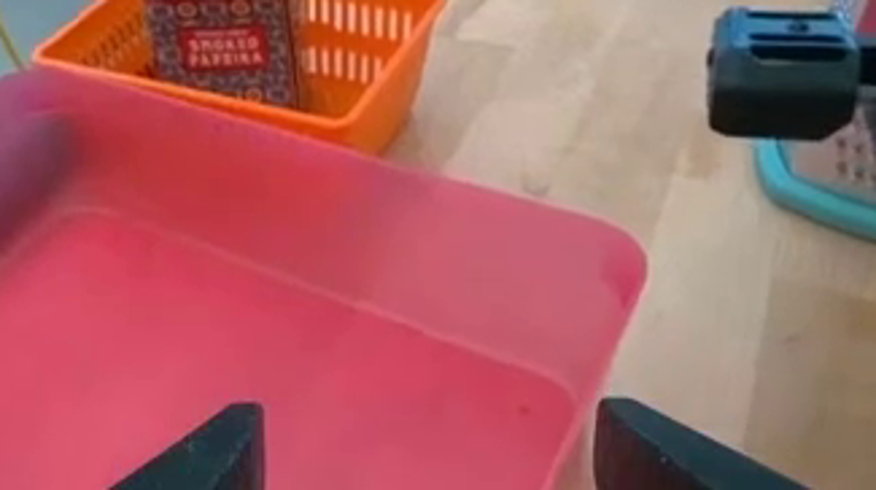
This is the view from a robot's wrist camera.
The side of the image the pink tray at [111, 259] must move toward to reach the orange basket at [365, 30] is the right.
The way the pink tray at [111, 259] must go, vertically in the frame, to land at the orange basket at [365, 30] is up.
